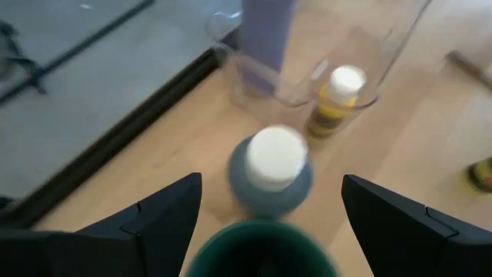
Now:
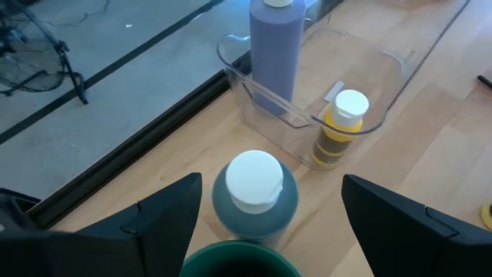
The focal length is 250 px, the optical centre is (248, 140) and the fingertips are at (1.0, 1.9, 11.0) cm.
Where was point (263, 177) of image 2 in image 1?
[284, 154]
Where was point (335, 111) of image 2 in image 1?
[331, 87]
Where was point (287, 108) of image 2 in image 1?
[283, 87]
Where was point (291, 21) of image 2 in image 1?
out of view
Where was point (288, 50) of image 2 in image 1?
[281, 26]
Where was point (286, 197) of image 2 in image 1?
[302, 173]
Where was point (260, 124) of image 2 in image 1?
[250, 105]
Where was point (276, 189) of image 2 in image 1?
[297, 166]
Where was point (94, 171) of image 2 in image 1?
[78, 165]
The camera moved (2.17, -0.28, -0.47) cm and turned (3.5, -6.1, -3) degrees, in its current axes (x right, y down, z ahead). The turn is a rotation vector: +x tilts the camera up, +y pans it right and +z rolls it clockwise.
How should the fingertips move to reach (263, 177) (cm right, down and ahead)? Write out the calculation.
Match in image 1: (284, 154)
Lens distortion: small
With the camera's turn undone = (284, 154) rotated by (-3.5, 6.1, 3) degrees = (311, 172)
Shift in x = 311 - 263 = 48 px
Pixels from centre = 311 - 248 = 63 px
Depth = (focal length · move right - pixels from centre · move ahead) / shift = (250 · 2.17 - 63 · (-0.47)) / 48 = (542.5 - (-29.61)) / 48 = 572.11 / 48 = 11.9 cm
Right of the camera = (x - centre x) · depth / focal length = (263 - 248) · 11.9 / 250 = 0.7 cm
Down from the camera = (y - centre y) · depth / focal length = (177 - 140) · 11.9 / 250 = 1.8 cm
Offset = (right, down, depth) - fingertips = (0.7, 1.8, 11.9) - (1.0, 1.9, 11.0) = (-0.3, -0.1, 0.9) cm
Between the fingers? maybe
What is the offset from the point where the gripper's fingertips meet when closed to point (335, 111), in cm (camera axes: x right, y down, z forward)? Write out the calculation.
Match in image 1: (331, 87)
Lens distortion: small
With the camera's turn undone = (331, 87) rotated by (-3.5, 6.1, 3) degrees = (363, 106)
Shift in x = 363 - 335 = 28 px
Pixels from centre = 363 - 248 = 115 px
Depth = (focal length · move right - pixels from centre · move ahead) / shift = (250 · 2.17 - 115 · (-0.47)) / 28 = (542.5 - (-54.05)) / 28 = 596.55 / 28 = 21.3 cm
Right of the camera ≈ 7.5 cm
Down from the camera ≈ -2.6 cm
Offset = (right, down, depth) - fingertips = (7.5, -2.6, 21.3) - (1.0, 1.9, 11.0) = (6.5, -4.5, 10.3) cm
Between the fingers? no
